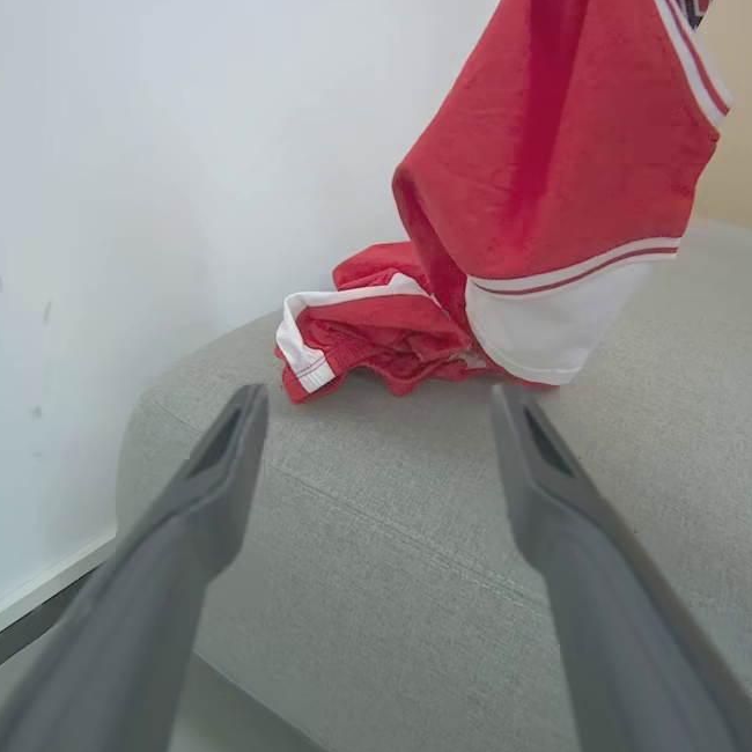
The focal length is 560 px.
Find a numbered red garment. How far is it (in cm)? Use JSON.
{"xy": [546, 174], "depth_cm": 29.6}
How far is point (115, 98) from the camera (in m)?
0.492
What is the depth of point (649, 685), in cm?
6.5
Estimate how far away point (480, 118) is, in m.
0.292
